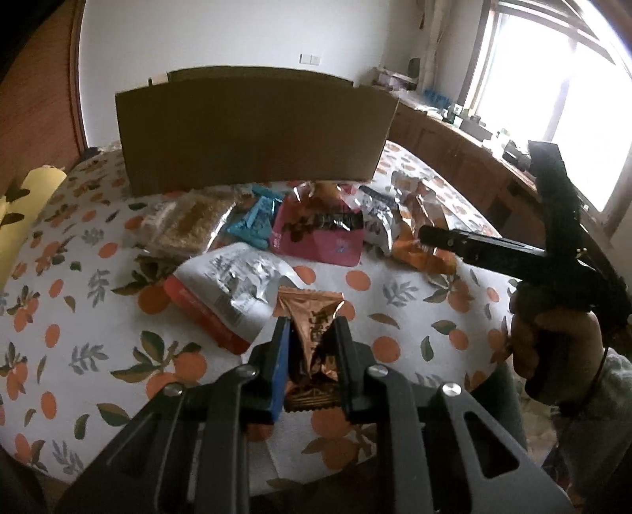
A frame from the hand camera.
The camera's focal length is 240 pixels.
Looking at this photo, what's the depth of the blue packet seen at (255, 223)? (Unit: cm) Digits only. 19.7
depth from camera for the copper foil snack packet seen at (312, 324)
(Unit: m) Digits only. 0.112
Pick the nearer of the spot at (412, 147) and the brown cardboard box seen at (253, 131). brown cardboard box seen at (253, 131)
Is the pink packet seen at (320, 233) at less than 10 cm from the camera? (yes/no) No
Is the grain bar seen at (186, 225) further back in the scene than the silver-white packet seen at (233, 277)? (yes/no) Yes
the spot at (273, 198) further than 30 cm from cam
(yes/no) No
